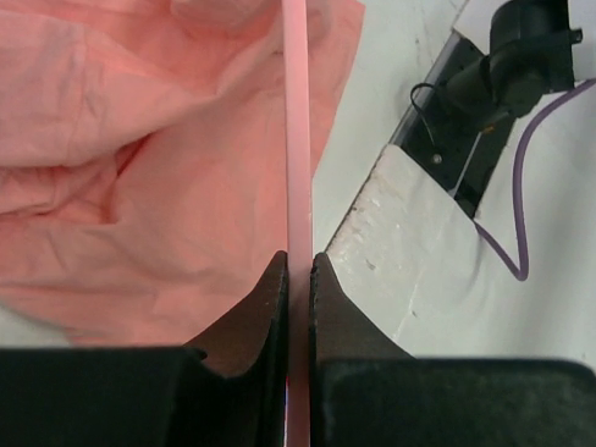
How far do you reckon the bar at pixel (297, 90) is from the shirt at pixel (110, 152)?
0.218 metres

closer to camera: the shirt at pixel (110, 152) or the surface at (398, 375)?
the surface at (398, 375)

How far off is the surface at (398, 375) from the surface at (160, 175)?
0.324 metres

From the camera's point of view, is the bar at pixel (297, 90) or the surface at (160, 175) farther away?
the surface at (160, 175)

